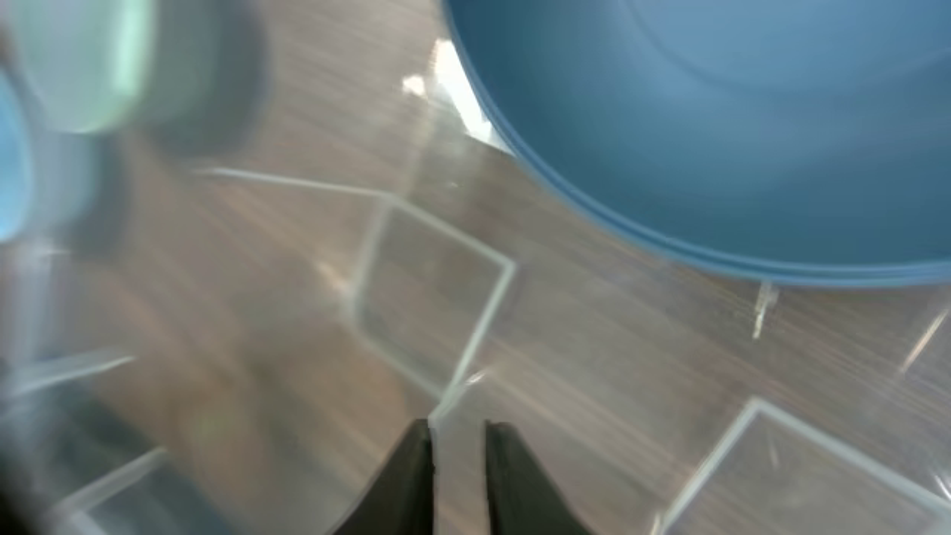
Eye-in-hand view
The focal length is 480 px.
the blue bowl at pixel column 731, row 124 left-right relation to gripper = right
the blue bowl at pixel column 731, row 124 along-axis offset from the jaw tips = 10.2 cm
